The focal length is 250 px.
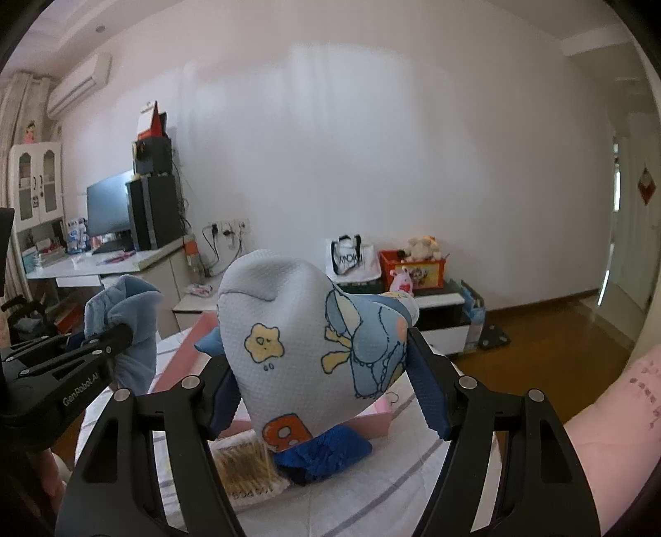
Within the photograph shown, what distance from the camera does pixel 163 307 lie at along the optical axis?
116.2 cm

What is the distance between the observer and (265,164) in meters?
1.383

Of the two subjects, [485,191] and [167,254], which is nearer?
[167,254]

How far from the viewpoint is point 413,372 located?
100mm

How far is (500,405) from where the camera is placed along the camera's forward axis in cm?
6.2

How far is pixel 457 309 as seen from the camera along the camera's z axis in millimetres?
1347

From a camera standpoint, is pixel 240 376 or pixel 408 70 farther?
pixel 408 70

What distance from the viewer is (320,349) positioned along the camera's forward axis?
0.085 metres

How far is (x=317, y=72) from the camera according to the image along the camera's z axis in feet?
3.906

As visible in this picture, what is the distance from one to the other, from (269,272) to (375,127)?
1501 mm

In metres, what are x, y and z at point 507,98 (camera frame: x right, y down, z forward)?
(1.289, -1.218, 1.177)

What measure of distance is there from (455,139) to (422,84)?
412mm

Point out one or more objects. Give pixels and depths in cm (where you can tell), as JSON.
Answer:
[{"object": "light printed cloth", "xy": [306, 331], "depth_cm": 8.4}, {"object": "doorway", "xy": [605, 285]}]

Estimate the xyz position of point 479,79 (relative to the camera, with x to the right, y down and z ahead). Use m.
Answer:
(1.044, -1.294, 1.150)

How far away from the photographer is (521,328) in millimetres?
1569

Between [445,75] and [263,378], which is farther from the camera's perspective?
[445,75]

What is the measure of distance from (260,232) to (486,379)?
1624 mm

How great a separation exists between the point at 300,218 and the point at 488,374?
1.476 meters
